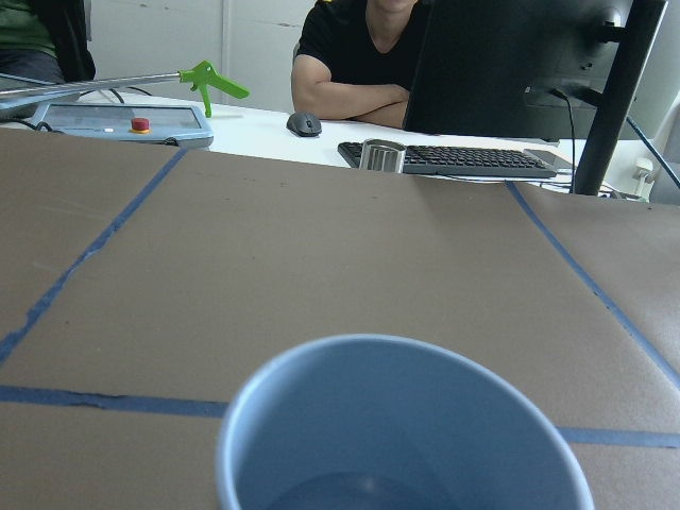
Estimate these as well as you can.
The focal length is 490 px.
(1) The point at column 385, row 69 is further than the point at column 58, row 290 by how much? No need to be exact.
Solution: 99 cm
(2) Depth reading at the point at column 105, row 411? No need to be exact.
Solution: 24 cm
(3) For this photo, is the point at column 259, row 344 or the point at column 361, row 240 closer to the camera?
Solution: the point at column 259, row 344
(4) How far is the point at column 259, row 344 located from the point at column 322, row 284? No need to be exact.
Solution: 8 cm
